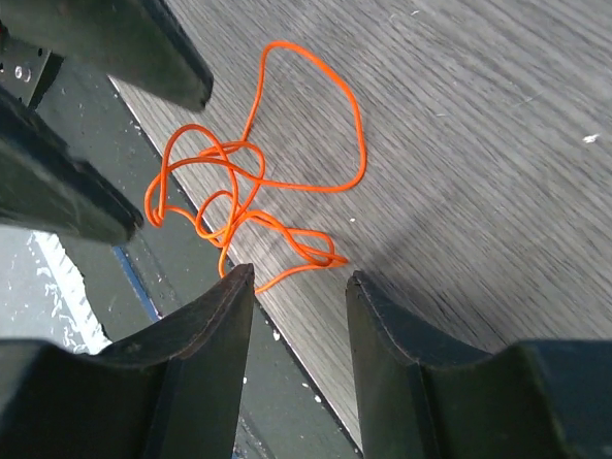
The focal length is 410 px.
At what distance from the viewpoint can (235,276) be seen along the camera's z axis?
131 mm

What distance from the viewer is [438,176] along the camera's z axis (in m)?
0.14

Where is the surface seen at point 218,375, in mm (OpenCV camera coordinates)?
(-20, 33, 92)

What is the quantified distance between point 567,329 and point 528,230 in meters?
0.03

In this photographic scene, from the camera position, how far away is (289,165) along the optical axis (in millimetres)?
167

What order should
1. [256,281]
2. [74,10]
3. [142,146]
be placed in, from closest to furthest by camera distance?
[74,10] → [256,281] → [142,146]

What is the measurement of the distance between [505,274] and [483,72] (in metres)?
0.06

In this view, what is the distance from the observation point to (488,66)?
4.95 inches

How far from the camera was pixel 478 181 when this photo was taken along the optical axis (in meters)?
0.13

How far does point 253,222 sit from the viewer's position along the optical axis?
17.8 cm

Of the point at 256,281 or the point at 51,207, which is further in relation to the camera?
the point at 256,281

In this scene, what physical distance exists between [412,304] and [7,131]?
123 mm

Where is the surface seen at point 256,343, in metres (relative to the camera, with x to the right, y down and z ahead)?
(-0.022, 0.051, 0.179)

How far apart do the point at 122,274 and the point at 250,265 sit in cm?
11.3

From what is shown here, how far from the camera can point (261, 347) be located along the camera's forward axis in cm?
17.7

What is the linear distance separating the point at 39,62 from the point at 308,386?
26.1 cm

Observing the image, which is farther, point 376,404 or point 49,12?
point 49,12

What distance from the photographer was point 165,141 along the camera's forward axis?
0.21m

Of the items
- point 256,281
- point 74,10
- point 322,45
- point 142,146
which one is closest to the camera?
point 74,10

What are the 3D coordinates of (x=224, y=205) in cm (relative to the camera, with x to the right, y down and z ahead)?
(-3.8, -1.1, 18.7)

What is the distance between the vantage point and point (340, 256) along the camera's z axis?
15.4cm
